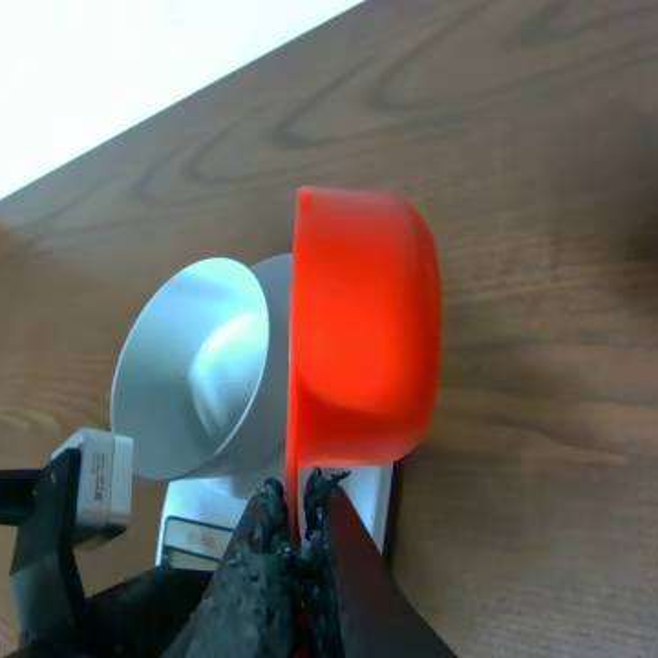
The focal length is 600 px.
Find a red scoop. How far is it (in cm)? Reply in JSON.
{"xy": [364, 313], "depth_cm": 9.1}
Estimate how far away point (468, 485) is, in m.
0.268
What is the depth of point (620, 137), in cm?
28.1
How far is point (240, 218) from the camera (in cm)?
46.6
